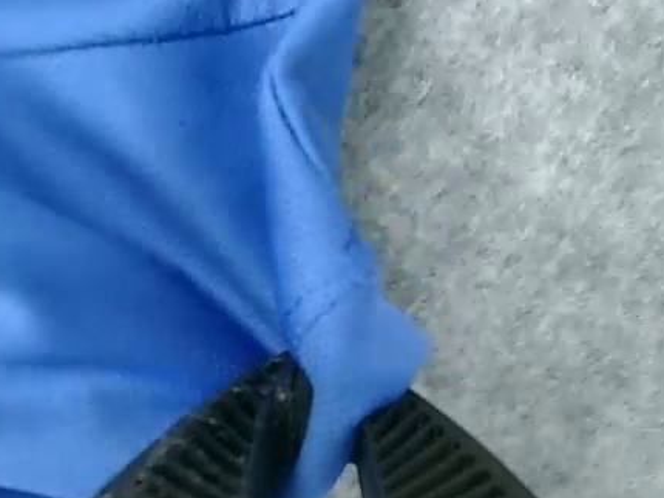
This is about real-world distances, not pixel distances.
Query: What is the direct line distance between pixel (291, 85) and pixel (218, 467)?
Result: Around 6.4 cm, point to point.
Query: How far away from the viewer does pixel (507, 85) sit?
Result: Close to 13.7 cm.
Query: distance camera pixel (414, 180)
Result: Maybe 14.0 cm.
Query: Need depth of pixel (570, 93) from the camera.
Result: Estimated at 13.9 cm.
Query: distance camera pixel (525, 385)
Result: 15.5 cm.
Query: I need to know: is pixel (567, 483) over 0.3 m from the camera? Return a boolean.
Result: false
